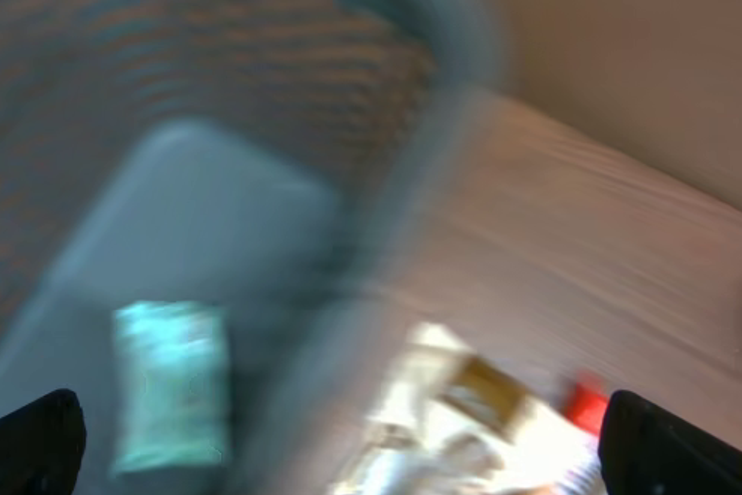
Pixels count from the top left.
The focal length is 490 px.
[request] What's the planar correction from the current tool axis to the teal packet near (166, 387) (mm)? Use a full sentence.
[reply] In the tool frame, pointing the fingers straight at the teal packet near (166, 387) calls for a shift of 145 mm to the left and 220 mm down.
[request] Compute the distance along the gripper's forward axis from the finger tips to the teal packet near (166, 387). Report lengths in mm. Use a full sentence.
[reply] In the pointing direction, the distance still to close between the jaws and the teal packet near (166, 387) is 250 mm.
